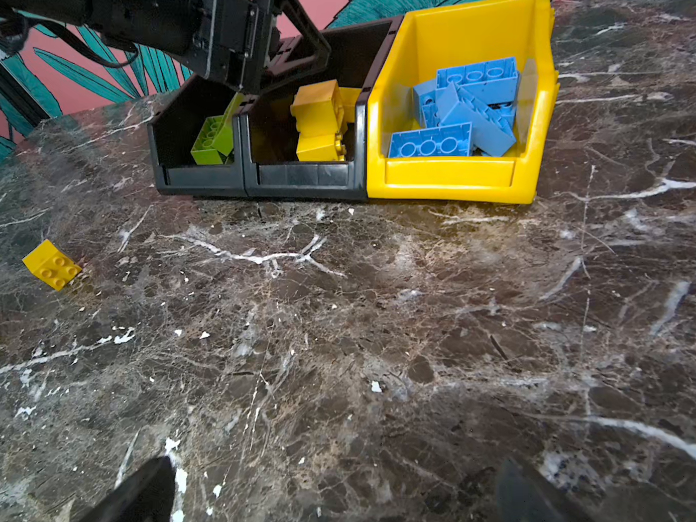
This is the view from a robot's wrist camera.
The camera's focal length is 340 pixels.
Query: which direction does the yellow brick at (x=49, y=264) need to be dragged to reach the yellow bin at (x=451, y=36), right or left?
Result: Right.
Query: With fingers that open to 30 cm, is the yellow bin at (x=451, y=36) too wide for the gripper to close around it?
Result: No.
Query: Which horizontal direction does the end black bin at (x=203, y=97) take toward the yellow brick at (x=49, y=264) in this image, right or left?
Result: Left.
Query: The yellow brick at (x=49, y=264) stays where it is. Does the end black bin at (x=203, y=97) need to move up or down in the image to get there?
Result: Down.
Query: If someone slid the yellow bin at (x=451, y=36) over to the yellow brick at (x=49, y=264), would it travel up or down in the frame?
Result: Down.
